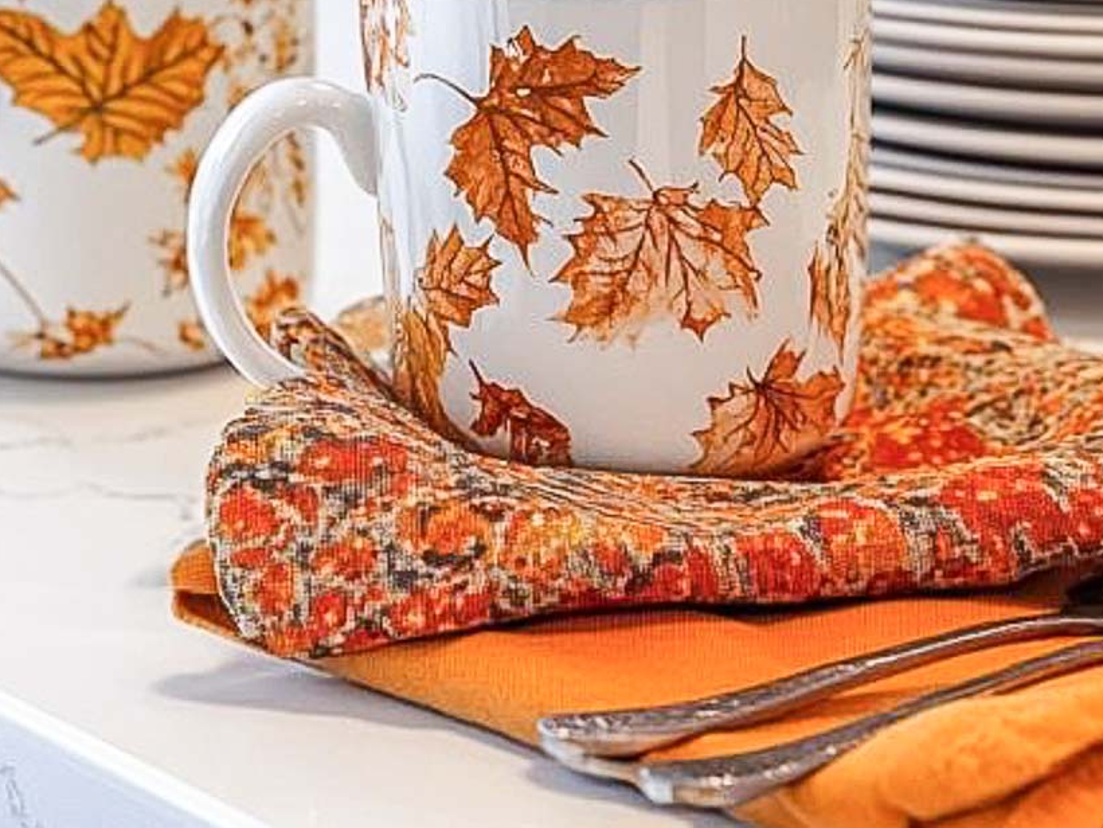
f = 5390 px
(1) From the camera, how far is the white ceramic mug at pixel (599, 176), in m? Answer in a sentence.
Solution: The white ceramic mug at pixel (599, 176) is at a depth of 0.883 metres.
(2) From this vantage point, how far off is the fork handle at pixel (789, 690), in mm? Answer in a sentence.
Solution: The distance from the camera to the fork handle at pixel (789, 690) is 815 millimetres.
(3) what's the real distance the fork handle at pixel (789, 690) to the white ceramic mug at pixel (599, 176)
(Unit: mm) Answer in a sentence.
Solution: distance from the fork handle at pixel (789, 690) to the white ceramic mug at pixel (599, 176) is roughly 105 millimetres
